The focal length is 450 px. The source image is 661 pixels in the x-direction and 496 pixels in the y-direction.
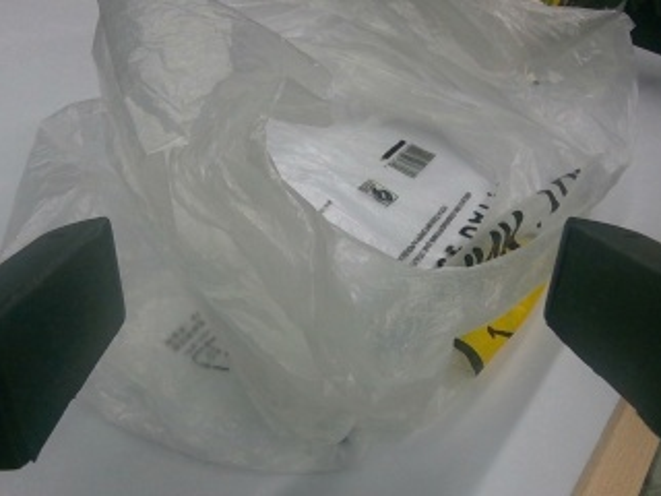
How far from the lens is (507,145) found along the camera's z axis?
1.030 feet

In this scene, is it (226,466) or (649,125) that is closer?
(226,466)

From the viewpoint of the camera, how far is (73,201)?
21.2 cm

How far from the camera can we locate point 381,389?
0.109m

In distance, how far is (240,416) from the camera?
0.561 feet

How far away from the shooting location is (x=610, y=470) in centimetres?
18.9

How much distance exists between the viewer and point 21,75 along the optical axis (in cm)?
29.3

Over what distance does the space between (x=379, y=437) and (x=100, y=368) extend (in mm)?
112

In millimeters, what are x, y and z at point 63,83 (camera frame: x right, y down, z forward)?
(-185, -114, 298)

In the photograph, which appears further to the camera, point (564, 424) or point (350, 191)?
point (350, 191)

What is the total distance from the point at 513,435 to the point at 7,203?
0.854 ft

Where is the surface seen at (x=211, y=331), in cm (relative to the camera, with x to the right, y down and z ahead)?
(-5.2, 3.7, 19.4)

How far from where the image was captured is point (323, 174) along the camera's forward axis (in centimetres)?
27.8

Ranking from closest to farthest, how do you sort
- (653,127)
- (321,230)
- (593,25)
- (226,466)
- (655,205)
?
(321,230)
(226,466)
(593,25)
(655,205)
(653,127)

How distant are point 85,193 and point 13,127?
89mm

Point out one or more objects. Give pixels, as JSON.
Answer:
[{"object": "plastic bag", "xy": [362, 238]}]

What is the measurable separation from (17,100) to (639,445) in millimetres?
386

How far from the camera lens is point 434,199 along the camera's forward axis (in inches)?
11.30
